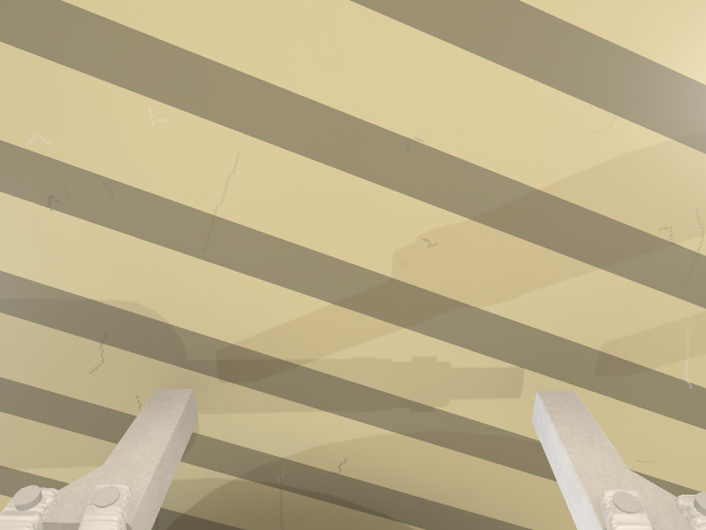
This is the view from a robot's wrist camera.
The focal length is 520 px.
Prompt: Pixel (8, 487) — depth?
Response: 154 mm.

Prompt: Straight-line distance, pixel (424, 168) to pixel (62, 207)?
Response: 83 mm.

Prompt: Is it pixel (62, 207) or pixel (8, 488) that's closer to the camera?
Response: Pixel (62, 207).

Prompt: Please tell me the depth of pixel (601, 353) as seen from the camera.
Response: 135 mm.

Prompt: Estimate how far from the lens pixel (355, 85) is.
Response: 108 mm.

